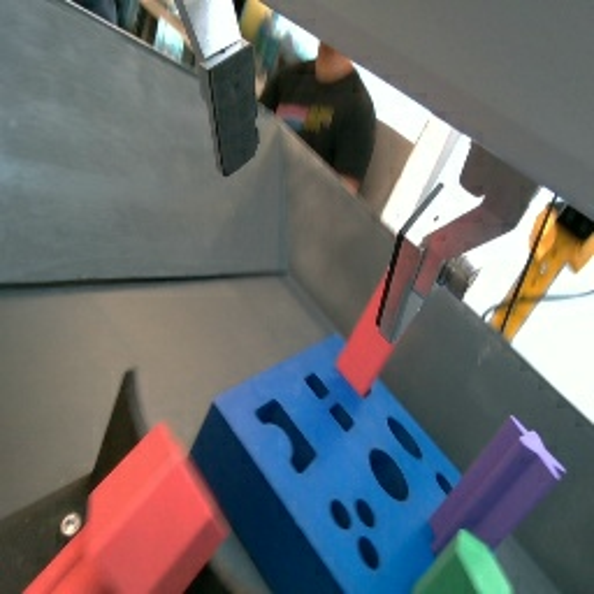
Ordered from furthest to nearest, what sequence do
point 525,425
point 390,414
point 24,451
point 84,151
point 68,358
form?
point 525,425 > point 390,414 > point 84,151 > point 68,358 > point 24,451

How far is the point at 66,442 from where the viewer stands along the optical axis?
0.24 metres

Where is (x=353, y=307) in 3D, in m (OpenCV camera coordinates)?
(0.103, 0.013, 0.591)

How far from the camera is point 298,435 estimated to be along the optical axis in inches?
11.88

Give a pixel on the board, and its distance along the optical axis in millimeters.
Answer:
(323, 465), 289 millimeters

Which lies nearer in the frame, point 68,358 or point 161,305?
point 68,358

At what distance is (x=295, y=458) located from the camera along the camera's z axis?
11.97 inches

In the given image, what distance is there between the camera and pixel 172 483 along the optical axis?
0.479 ft

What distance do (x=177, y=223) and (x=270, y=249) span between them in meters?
0.19

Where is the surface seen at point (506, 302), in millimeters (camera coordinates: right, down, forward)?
(325, 6, 539)

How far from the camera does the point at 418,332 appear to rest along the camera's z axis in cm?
54.3

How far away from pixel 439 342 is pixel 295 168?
330mm

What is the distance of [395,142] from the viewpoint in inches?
49.54

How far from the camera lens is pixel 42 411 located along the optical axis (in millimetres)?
248

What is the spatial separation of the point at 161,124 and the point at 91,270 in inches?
6.61

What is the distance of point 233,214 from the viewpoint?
0.53 meters

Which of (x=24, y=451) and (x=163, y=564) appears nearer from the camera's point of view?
(x=163, y=564)

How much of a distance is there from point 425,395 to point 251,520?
1.171 feet
